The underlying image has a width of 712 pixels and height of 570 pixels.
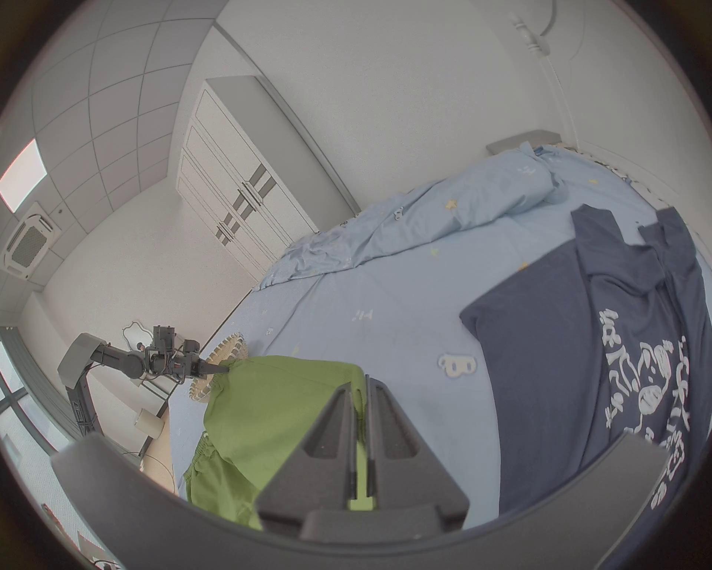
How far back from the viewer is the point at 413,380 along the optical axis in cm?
24.4

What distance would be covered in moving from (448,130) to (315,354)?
1.472 metres

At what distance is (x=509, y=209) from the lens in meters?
0.350

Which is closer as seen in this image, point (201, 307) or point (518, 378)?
point (518, 378)

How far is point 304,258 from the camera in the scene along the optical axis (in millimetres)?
882

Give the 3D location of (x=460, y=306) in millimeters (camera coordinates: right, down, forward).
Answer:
(172, 34, 290)

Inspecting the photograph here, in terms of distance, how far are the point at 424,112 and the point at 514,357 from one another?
1460 mm

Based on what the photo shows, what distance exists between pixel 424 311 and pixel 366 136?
4.787 ft

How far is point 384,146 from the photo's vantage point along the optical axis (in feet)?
3.993

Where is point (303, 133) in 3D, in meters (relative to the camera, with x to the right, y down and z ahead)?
(-0.428, -1.271, 1.320)

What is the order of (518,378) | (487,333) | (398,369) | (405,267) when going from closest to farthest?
1. (518,378)
2. (487,333)
3. (398,369)
4. (405,267)

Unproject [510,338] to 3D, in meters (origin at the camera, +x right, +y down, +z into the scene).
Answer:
(0.194, 0.066, 0.193)

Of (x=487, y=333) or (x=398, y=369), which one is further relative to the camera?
(x=398, y=369)

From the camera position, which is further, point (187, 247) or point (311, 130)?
point (187, 247)

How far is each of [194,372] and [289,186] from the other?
4.138ft

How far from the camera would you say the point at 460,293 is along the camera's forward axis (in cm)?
30.8

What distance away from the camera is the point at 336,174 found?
152.7 centimetres

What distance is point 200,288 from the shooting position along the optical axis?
7.466 ft

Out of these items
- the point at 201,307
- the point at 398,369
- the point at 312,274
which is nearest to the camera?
the point at 398,369

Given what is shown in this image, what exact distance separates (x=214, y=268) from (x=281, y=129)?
6.576ft

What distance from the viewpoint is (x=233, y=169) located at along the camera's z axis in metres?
1.223

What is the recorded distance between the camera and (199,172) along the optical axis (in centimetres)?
135.9

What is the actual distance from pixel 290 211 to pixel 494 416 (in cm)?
151.9
